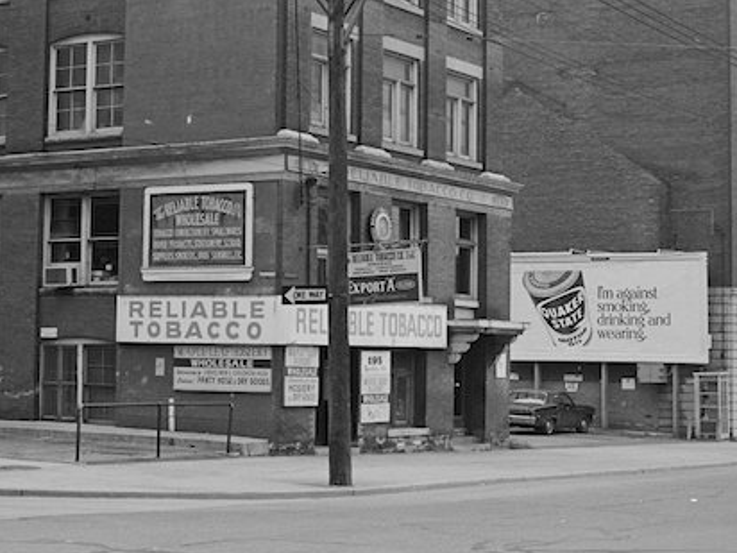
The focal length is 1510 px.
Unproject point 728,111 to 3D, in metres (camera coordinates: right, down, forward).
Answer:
(12.88, -5.89, 54.09)

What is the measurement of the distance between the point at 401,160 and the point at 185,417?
805 centimetres

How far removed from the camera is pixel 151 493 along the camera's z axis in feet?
71.3

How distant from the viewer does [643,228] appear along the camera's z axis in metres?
54.1

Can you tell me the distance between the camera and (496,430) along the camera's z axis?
39147 mm

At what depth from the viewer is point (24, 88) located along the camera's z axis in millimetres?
34925

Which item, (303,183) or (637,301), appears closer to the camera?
(303,183)

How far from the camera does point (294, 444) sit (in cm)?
3135

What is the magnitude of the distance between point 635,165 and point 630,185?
0.84 meters

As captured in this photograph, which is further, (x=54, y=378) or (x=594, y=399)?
(x=594, y=399)

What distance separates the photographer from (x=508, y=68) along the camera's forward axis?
58.8m

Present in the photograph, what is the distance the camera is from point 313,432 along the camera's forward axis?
3215cm

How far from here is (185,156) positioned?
106ft

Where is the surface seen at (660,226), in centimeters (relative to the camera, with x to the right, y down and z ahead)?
(1042, -179, 5403)

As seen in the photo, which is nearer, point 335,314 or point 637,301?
point 335,314

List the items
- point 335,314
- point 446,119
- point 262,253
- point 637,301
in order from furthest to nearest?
point 637,301 > point 446,119 > point 262,253 > point 335,314

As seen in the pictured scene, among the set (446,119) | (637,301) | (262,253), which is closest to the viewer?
(262,253)

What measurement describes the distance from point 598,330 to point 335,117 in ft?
103

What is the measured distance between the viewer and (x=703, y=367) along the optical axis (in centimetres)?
5370

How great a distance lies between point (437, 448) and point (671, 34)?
82.4ft

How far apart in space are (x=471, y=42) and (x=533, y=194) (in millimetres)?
18091

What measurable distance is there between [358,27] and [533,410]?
17052 millimetres

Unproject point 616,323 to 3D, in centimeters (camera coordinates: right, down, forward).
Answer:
(869, 163, 5329)
